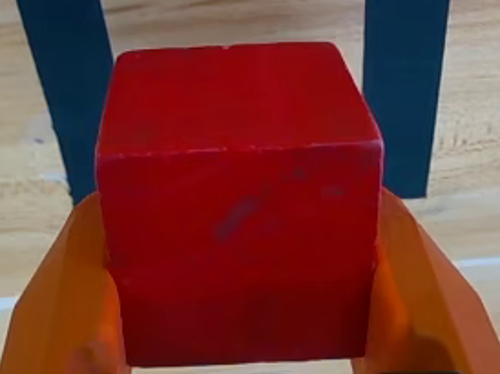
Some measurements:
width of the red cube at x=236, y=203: 4 cm
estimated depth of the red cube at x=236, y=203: 10 cm
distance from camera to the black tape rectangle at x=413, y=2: 17 cm
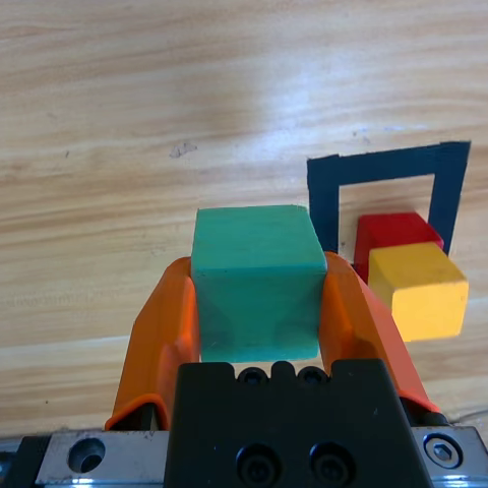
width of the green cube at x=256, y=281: 4 cm
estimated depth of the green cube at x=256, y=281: 12 cm
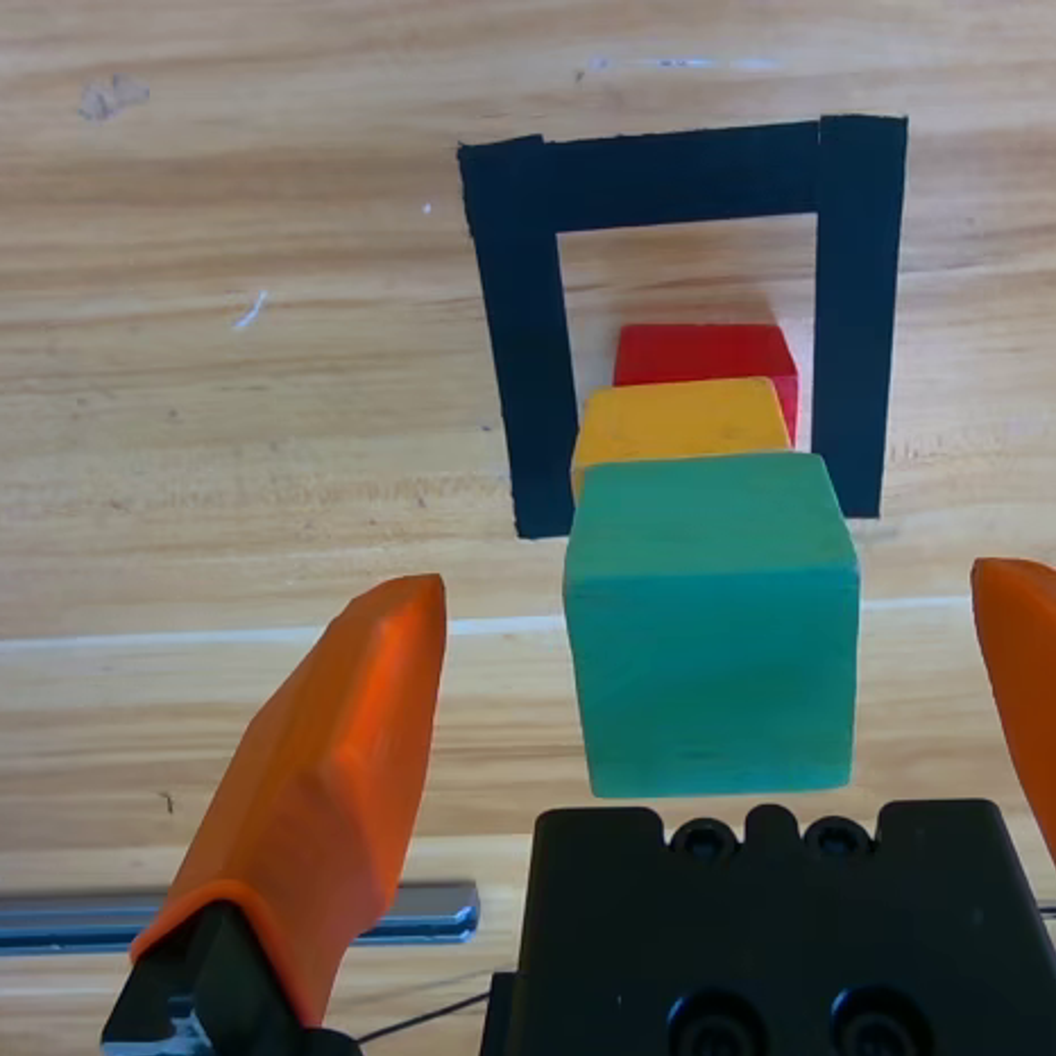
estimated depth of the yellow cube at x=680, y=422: 17 cm
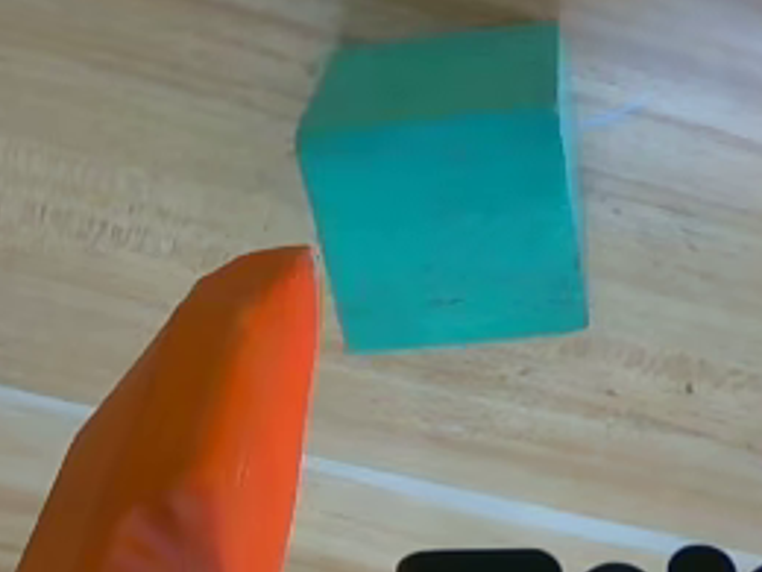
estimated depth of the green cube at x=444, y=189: 18 cm
